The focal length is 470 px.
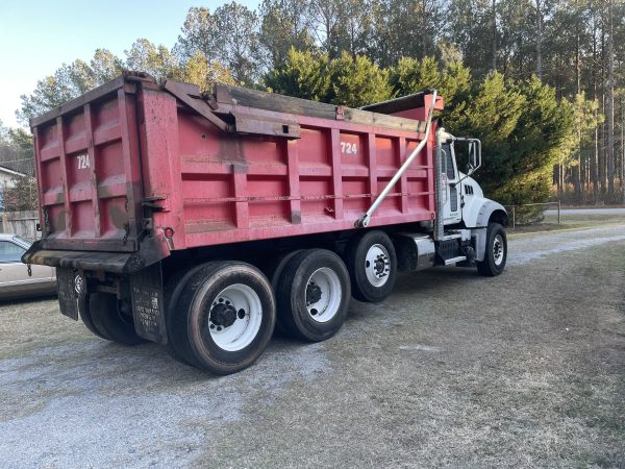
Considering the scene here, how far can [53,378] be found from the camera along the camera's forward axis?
15.5ft

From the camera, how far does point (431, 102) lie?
7465mm

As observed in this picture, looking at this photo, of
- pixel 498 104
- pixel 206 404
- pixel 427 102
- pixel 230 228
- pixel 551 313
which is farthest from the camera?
pixel 498 104

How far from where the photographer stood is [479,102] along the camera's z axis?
17.7 meters

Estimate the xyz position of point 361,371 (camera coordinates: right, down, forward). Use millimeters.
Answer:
(473, 1309, 4492)

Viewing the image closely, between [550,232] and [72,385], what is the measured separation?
17210 millimetres

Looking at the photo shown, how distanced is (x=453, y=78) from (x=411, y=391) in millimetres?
16183

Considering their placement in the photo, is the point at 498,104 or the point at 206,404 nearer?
the point at 206,404

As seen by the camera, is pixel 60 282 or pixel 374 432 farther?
pixel 60 282

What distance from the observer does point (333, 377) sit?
14.3 feet

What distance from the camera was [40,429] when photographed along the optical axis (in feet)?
11.8

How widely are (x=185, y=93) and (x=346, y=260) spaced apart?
10.4 ft

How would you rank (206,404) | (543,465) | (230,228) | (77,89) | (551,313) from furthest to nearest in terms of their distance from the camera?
1. (77,89)
2. (551,313)
3. (230,228)
4. (206,404)
5. (543,465)

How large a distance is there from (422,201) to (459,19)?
30575 mm

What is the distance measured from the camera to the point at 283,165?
5.15 metres

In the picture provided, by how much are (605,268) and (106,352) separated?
9279 mm

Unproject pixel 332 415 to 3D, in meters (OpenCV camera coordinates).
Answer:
(0.16, 1.39, 3.61)

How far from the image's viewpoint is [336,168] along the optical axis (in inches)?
226

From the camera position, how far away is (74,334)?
6414 millimetres

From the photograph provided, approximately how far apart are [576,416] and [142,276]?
3.76m

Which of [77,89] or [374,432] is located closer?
[374,432]

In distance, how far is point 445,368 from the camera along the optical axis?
4484mm

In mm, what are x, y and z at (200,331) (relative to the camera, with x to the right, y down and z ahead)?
(-1012, 880, 4246)
